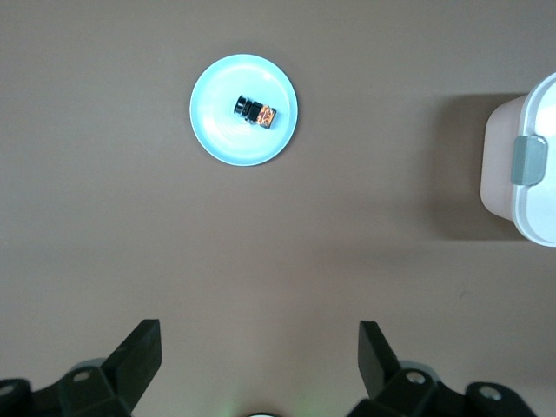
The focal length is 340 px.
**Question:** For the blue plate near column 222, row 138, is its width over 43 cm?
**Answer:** No

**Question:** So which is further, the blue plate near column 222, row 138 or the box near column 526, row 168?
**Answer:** The blue plate

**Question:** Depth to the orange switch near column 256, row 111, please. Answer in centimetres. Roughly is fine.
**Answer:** Around 57 cm

